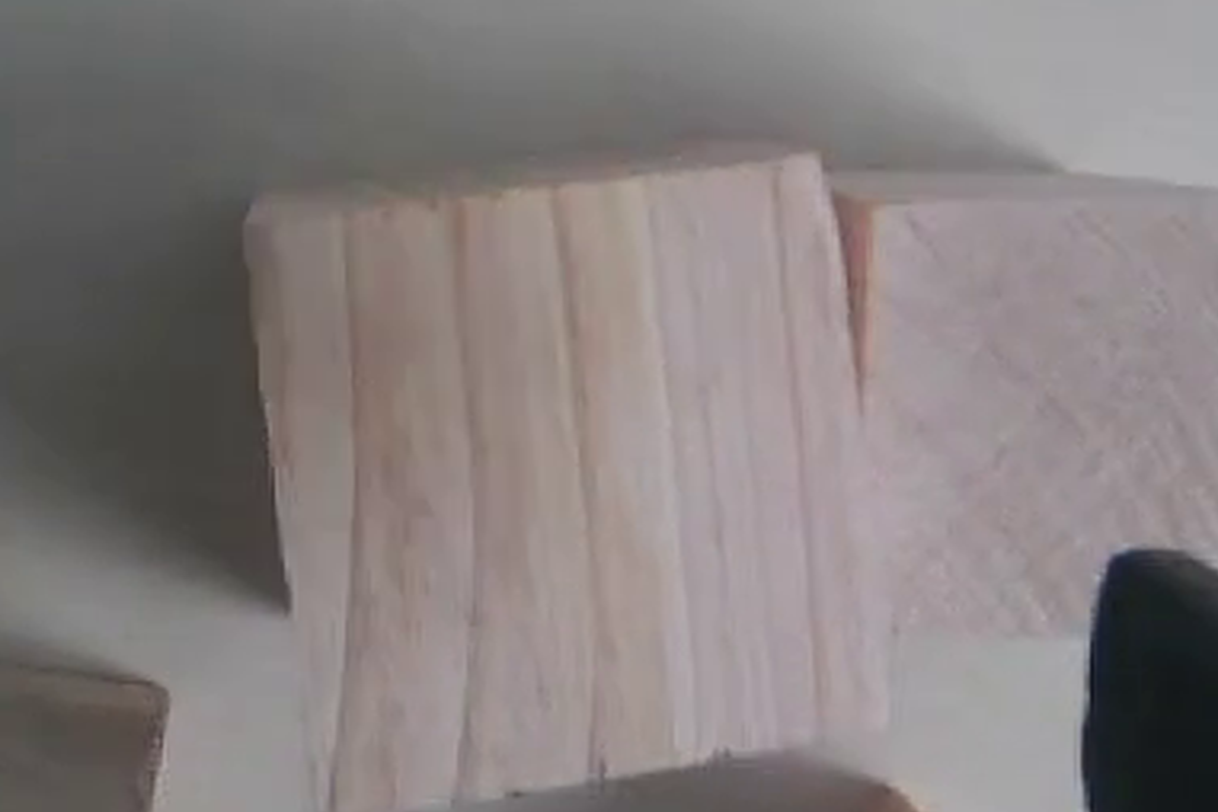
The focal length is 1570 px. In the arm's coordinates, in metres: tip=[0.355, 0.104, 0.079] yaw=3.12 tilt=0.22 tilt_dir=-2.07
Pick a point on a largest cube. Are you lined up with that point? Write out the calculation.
Largest cube: at (557, 394)
Spot straight below the gripper: (443, 530)
Gap right in the picture ≈ 0.012 m
Gap up in the picture ≈ 0.013 m
Picture right, in the arm's axes = (cos(yaw), sin(yaw)) = (cos(3.12), sin(3.12)) = (-1.000, 0.022)
Picture up, in the arm's axes = (-sin(yaw), cos(yaw)) = (-0.022, -1.000)
Move = gap right × picture right + gap up × picture up = 0.012 × (-1.000, 0.022) + 0.013 × (-0.022, -1.000) = (-0.012, -0.013) m
Goal = tip + move = (0.355, 0.104) + (-0.012, -0.013) = (0.343, 0.091) m
Distance to move = √((-0.012)² + (-0.013)²) = 0.018 m
Lined up (within 0.02 m)? 0.018 < 0.02, so yes
